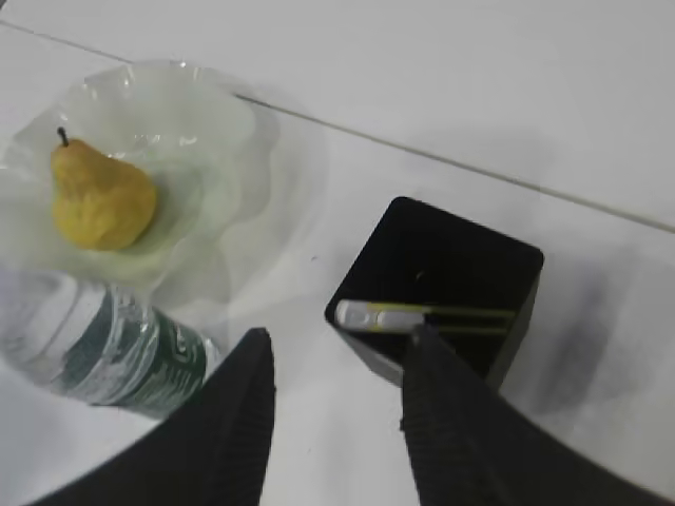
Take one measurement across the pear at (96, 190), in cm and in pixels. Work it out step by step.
True span ≈ 6.8 cm
Edge pixels: (70, 240), (114, 158)
Span in the image = √((114 - 70)² + (240 - 158)²) = 93 px
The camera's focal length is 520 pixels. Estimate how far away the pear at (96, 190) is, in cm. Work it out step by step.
Depth = focal length × true span / span in the image = 520 × 6.8 / 93 = 38.0 cm
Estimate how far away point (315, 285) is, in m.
0.363
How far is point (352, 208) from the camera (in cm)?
38.5
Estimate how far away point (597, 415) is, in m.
0.281
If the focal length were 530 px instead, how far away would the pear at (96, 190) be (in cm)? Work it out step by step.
Depth = focal length × true span / span in the image = 530 × 6.8 / 93 = 38.8 cm
